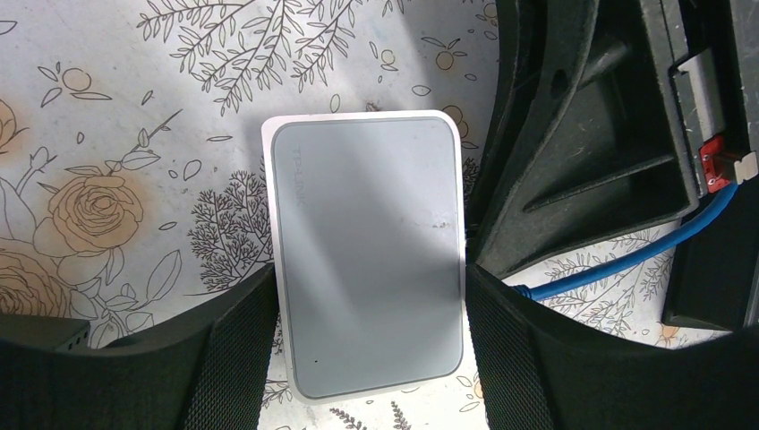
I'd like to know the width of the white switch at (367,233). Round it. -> 7 centimetres
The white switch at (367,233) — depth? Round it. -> 14 centimetres
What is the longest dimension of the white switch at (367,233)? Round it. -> 10 centimetres
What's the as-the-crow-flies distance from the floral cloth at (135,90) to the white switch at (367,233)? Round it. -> 9 centimetres
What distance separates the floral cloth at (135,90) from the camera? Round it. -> 13 centimetres
